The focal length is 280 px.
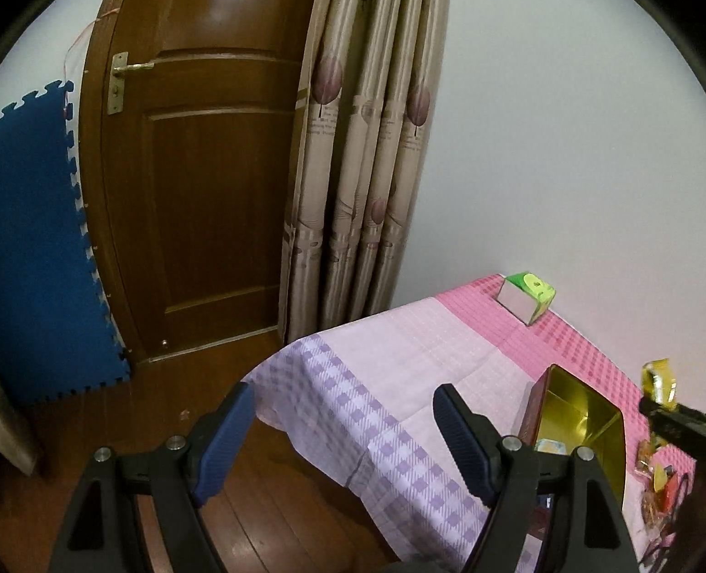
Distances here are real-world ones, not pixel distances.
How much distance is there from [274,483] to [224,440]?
692 mm

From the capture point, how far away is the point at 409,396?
307 mm

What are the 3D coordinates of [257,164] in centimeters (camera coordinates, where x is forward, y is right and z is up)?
(74.6, -28.0, 37.0)

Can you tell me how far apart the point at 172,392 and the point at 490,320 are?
3.048 ft

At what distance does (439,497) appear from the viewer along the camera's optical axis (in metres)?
0.20

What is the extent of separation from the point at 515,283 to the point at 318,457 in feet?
1.57

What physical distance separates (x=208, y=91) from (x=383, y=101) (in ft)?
1.58

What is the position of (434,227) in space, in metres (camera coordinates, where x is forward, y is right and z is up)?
(0.851, 0.259, 0.188)

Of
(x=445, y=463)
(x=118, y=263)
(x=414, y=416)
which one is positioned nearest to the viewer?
(x=445, y=463)

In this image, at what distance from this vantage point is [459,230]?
0.78 m

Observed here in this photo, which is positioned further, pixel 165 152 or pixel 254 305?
pixel 254 305

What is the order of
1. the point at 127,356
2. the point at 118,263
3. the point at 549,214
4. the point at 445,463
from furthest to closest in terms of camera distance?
1. the point at 127,356
2. the point at 118,263
3. the point at 549,214
4. the point at 445,463

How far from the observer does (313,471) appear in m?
0.62

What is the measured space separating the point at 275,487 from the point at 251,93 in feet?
3.50

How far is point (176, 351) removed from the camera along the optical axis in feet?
2.86

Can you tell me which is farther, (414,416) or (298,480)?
(298,480)

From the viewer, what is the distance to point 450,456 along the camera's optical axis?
0.24 meters

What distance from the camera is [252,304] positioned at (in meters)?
0.99

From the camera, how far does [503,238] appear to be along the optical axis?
0.67m

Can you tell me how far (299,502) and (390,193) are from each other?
3.056ft

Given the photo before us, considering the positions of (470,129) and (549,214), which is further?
(470,129)

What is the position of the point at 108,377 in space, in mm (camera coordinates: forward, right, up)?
(637, -823, -288)

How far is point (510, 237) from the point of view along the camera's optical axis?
0.65 meters
